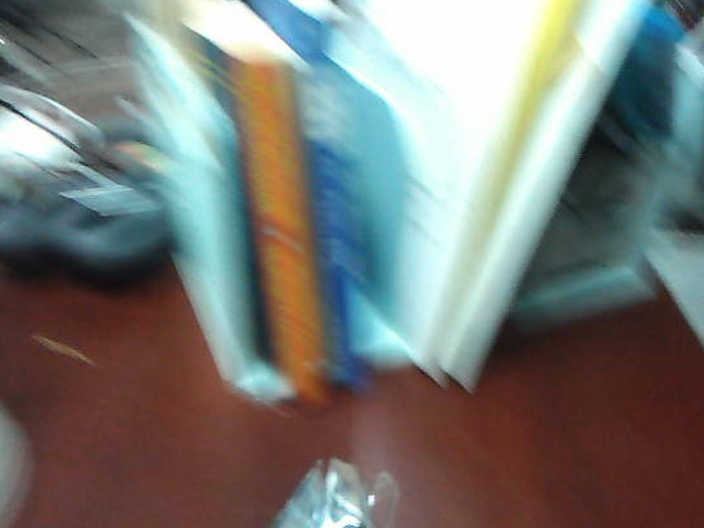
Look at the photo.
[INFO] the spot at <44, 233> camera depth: 48.1 centimetres
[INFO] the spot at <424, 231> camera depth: 37.5 centimetres
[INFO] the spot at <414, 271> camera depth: 39.4 centimetres
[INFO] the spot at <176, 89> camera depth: 31.2 centimetres
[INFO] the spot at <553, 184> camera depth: 32.1 centimetres
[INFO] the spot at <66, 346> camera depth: 43.3 centimetres
